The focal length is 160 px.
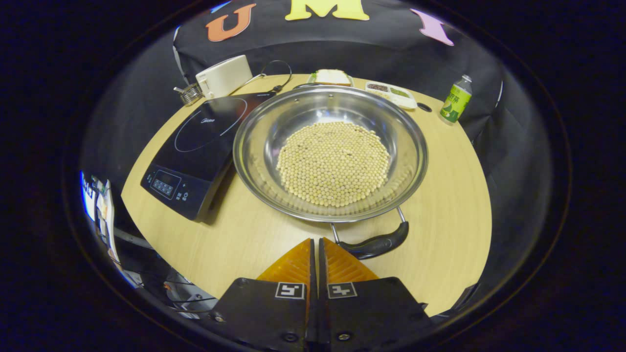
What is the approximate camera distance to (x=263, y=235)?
0.21 m

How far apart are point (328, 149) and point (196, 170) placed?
0.23 meters

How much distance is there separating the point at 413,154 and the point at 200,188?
321 mm

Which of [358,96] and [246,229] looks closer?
[246,229]

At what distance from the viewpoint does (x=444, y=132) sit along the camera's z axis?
0.30 meters

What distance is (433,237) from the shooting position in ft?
0.59

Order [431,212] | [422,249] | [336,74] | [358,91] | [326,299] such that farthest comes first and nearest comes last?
1. [336,74]
2. [358,91]
3. [431,212]
4. [422,249]
5. [326,299]

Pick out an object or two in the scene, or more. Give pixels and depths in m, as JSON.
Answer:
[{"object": "pot", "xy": [330, 151], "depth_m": 0.251}, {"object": "cooktop", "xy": [195, 147], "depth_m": 0.236}]

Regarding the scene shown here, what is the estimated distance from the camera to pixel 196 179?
200 mm

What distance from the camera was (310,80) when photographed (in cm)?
44.4

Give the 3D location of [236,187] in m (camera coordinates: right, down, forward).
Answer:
(-0.133, 0.015, 0.249)

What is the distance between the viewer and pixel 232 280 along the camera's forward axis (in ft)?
0.54

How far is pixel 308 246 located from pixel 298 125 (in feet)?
0.77

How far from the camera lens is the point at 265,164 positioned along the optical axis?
0.23 meters

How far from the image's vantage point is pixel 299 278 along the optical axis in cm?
8.0

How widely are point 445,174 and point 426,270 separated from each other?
20.9 centimetres

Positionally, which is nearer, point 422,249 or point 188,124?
point 422,249

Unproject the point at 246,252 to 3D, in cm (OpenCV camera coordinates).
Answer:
(-9.9, 11.9, 19.3)
